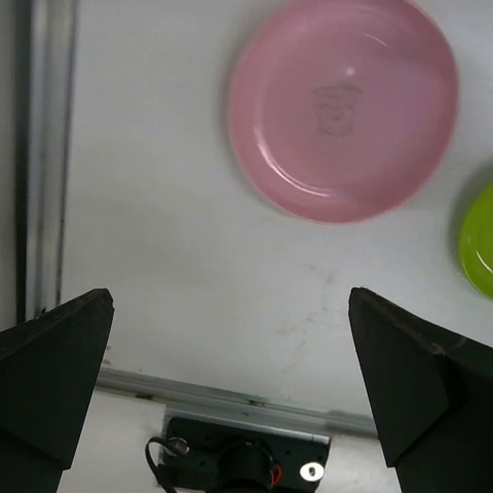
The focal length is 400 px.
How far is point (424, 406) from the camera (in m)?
0.087
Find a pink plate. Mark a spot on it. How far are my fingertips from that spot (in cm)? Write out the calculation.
Where the fingertips would meet: at (227, 296), depth ≈ 14.9 cm
Pink plate: at (346, 86), depth ≈ 36.0 cm
Forward = object depth - fingertip depth = 36.0 - 14.9 = 21.1 cm
Right of the fingertips ≈ 9.9 cm
Down from the fingertips ≈ -16.5 cm
Distance = √(forward² + right² + down²) = √(21.1² + 9.9² + (-16.5)²) = 28.6 cm
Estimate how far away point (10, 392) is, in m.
0.085
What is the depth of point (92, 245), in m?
0.420
